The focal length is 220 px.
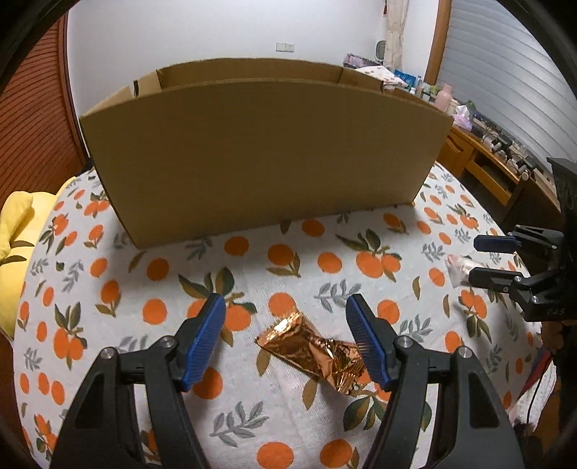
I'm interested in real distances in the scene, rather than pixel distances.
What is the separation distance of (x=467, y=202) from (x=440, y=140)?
187 millimetres

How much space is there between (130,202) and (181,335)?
10.2 centimetres

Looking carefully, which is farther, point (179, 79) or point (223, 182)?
point (179, 79)

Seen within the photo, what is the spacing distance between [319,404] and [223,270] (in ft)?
0.37

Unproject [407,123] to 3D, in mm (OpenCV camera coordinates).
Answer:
(97, -93, 141)

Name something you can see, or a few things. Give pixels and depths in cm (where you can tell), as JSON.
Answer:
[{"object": "open cardboard box", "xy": [260, 152], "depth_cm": 13.0}, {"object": "copper foil snack packet", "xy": [314, 352], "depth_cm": 11.6}, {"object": "orange-print cloth", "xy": [252, 274], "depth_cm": 16.0}, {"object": "yellow cloth", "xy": [18, 231]}]

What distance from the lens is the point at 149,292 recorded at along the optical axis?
5.44 inches

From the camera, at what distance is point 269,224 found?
191mm

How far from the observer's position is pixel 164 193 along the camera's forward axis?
0.425 feet

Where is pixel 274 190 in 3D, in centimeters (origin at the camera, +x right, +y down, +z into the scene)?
(-0.9, -3.6, 16.1)

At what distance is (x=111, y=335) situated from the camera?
110 mm

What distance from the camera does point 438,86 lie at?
1113 mm

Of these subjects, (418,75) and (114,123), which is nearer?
(114,123)

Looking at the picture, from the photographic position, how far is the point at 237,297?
5.74 inches

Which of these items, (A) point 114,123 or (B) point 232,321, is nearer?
(A) point 114,123

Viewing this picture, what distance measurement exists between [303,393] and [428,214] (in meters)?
0.24

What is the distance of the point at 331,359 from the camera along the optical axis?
4.35 inches

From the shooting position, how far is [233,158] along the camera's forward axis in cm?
12.8
